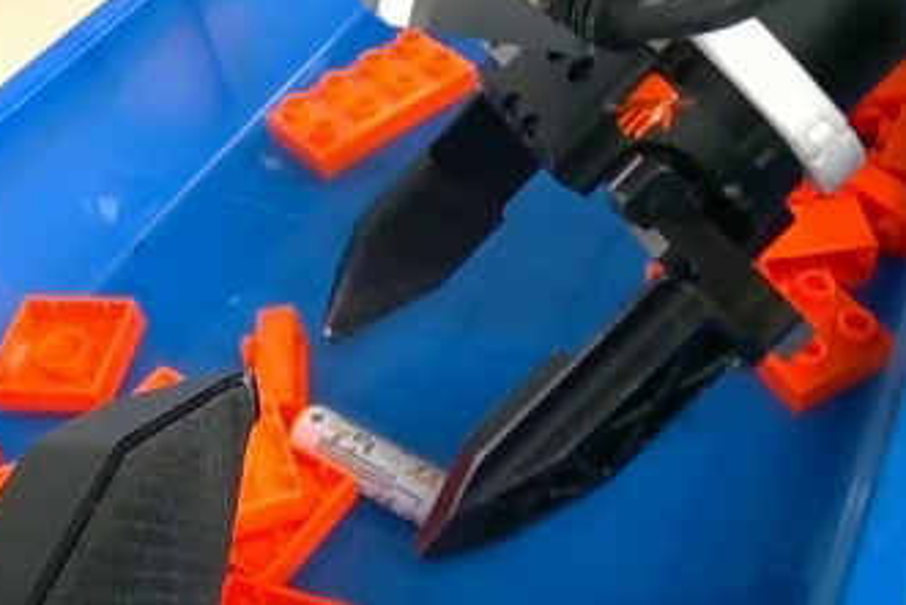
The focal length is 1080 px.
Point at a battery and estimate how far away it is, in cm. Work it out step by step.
Location: (370, 464)
Edges: (291, 426), (439, 502)
Size in the image = √((439 − 291)² + (502 − 426)²) = 166 px
Real size ≈ 3.7 cm
Distance from the camera = focal length × real size ÷ size in the image = 1080 × 3.7 ÷ 166 = 24.1 cm
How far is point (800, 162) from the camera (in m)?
0.187
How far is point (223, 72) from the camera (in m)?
0.301
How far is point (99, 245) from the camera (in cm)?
27.5
